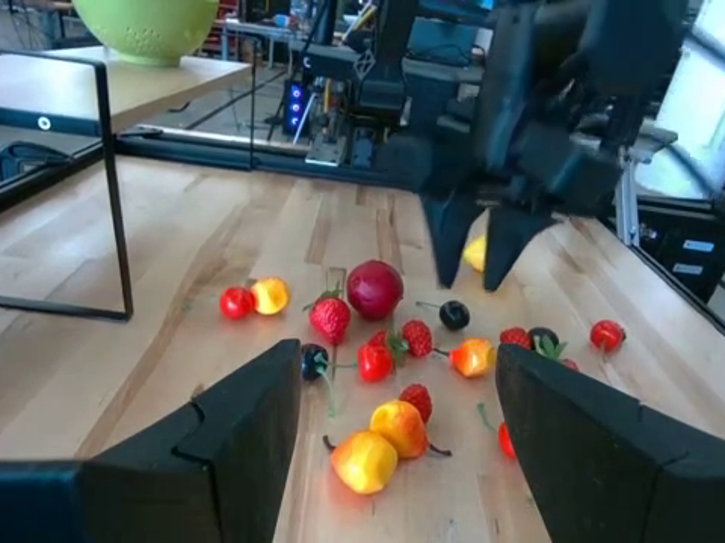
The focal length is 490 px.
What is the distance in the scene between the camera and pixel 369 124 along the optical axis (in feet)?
2.441

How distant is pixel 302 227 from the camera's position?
0.564 meters

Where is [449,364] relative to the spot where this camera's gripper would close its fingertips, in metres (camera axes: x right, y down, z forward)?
(0.058, 0.052, 0.270)

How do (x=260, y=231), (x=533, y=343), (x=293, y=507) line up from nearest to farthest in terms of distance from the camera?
1. (x=293, y=507)
2. (x=533, y=343)
3. (x=260, y=231)

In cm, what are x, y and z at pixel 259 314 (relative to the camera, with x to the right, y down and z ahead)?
(-8.6, 3.6, 40.7)

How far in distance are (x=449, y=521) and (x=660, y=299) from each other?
0.399 meters

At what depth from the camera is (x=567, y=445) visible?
78 mm

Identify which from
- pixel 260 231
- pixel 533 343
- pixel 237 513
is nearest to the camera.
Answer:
pixel 237 513

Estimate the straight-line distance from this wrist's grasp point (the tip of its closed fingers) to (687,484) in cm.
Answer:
6.2

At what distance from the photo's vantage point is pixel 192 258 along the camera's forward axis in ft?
1.543

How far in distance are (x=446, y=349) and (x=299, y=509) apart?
187mm

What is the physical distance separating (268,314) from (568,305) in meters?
0.299

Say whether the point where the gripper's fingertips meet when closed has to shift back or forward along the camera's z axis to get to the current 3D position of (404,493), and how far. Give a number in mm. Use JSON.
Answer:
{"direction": "forward", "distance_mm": 163}

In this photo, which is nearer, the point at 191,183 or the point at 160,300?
the point at 160,300

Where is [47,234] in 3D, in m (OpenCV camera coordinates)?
(-0.307, -0.036, 0.469)

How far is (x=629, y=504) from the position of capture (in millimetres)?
63

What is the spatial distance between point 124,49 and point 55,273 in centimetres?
44.7

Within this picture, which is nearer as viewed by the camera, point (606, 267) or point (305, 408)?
point (305, 408)

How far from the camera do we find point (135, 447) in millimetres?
61

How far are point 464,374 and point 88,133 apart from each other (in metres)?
0.309

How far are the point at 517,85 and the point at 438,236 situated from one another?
0.363ft

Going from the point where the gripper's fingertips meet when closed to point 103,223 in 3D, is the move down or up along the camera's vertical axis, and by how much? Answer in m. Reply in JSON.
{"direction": "up", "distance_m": 0.070}

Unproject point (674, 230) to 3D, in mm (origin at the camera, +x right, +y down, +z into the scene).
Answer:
(524, -70, 824)

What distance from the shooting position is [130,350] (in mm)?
344

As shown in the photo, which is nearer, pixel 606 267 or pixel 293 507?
pixel 293 507

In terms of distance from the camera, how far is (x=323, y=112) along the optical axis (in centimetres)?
75.8

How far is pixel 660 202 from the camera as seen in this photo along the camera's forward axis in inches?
32.79
